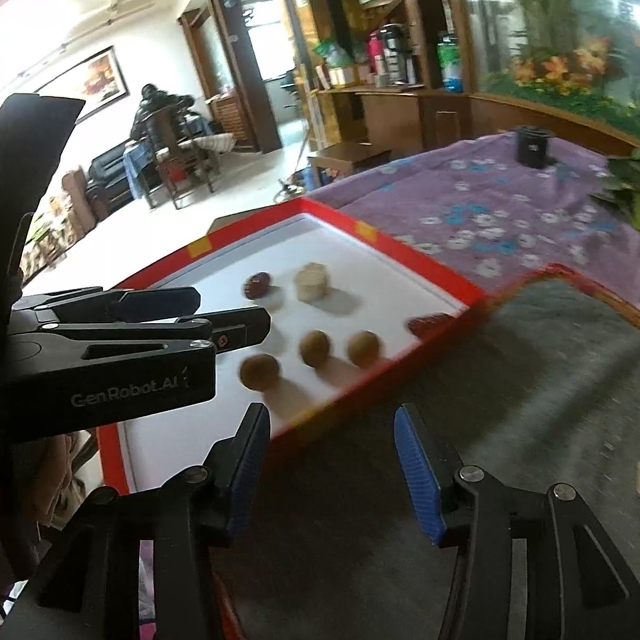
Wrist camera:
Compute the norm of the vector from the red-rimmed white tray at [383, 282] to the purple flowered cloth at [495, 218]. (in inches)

6.7 in

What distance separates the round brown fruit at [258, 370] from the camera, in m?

0.184 m

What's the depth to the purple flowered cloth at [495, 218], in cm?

30.5 cm

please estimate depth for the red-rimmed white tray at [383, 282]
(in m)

0.254 m

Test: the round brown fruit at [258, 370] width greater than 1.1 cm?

yes

